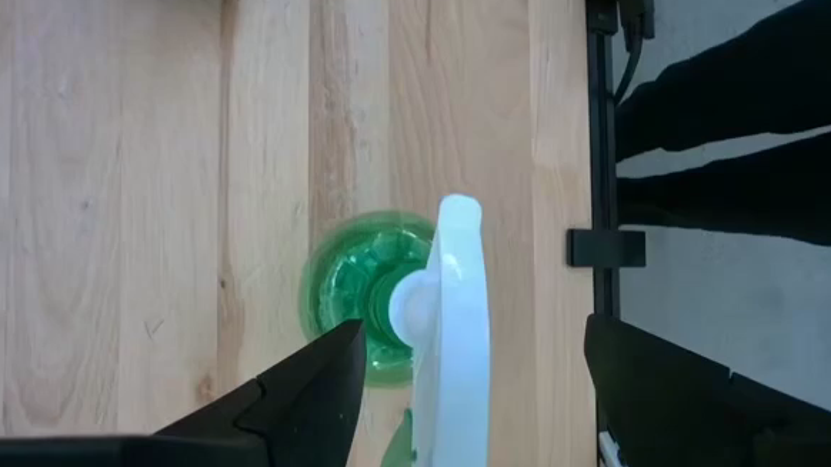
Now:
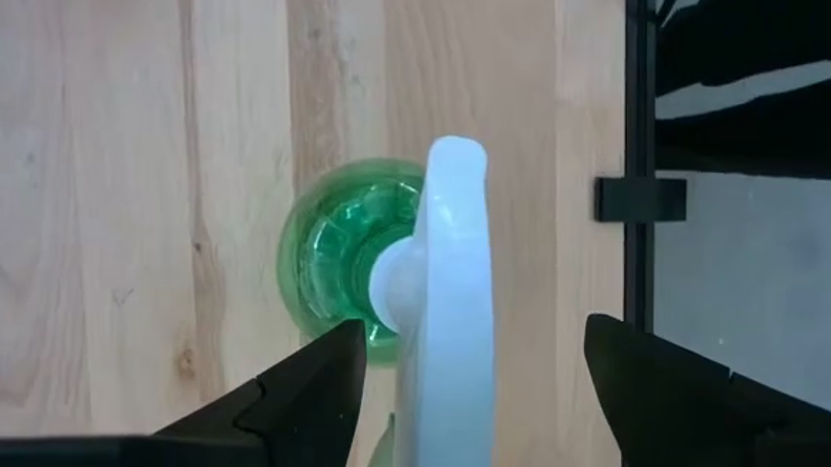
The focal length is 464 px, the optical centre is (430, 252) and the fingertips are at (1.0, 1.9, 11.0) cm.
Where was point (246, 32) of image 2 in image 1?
[273, 103]
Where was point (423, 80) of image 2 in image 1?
[420, 145]
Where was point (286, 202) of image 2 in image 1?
[302, 246]
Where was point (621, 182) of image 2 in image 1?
[589, 232]
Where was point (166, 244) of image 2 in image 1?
[194, 282]
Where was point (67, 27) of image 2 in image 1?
[126, 97]
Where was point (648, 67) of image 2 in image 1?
[609, 137]
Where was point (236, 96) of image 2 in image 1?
[262, 155]
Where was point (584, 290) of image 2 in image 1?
[560, 326]
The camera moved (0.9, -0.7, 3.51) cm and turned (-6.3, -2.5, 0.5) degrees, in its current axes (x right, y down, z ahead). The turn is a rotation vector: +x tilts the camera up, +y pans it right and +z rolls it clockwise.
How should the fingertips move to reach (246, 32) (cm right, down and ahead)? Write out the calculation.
Match in image 1: (273, 103)
Lens distortion: small
Without the rotation = (273, 103) rotated by (6.3, 2.5, -0.5) degrees = (288, 48)
Disparity in x = 288 - 246 = 42 px
Pixels from centre = 288 - 430 = -142 px
Depth = (focal length * move right - pixels from centre * move ahead) / disparity = (464 * 0.9 - (-142) * 3.51) / 42 = (417.6 - (-498.42)) / 42 = 916.02 / 42 = 21.8 cm
Right of the camera: about -8.8 cm
Down from the camera: about -10.5 cm
Offset = (right, down, depth) - fingertips = (-8.8, -10.5, 21.8) - (1.0, 1.9, 11.0) = (-9.8, -12.4, 10.8) cm
Is that point where the fingertips would close? no
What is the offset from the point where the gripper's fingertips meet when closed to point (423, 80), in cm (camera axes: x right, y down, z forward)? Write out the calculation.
Match in image 1: (420, 145)
Lens distortion: small
Without the rotation = (420, 145) rotated by (6.3, 2.5, -0.5) degrees = (439, 90)
Disparity in x = 439 - 423 = 16 px
Pixels from centre = 439 - 430 = 9 px
Depth = (focal length * move right - pixels from centre * move ahead) / disparity = (464 * 0.9 - 9 * 3.51) / 16 = (417.6 - 31.59) / 16 = 386.01 / 16 = 24.1 cm
Right of the camera = (x - centre x) * depth / focal length = (423 - 430) * 24.1 / 464 = -0.4 cm
Down from the camera = (y - centre y) * depth / focal length = (80 - 252) * 24.1 / 464 = -8.9 cm
Offset = (right, down, depth) - fingertips = (-0.4, -8.9, 24.1) - (1.0, 1.9, 11.0) = (-1.4, -10.8, 13.1) cm
Is that point where the fingertips would close? no
